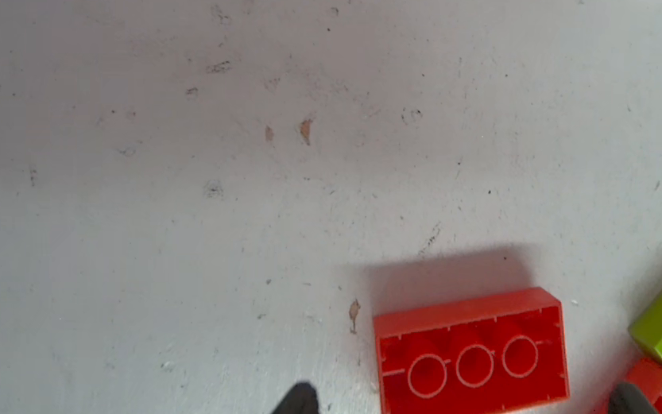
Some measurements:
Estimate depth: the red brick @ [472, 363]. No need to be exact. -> Approximately 19 cm.
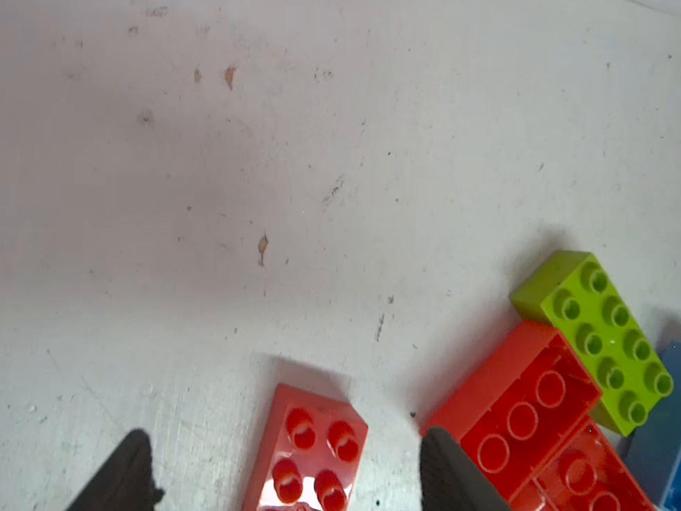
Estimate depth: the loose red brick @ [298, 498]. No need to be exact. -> Approximately 17 cm.
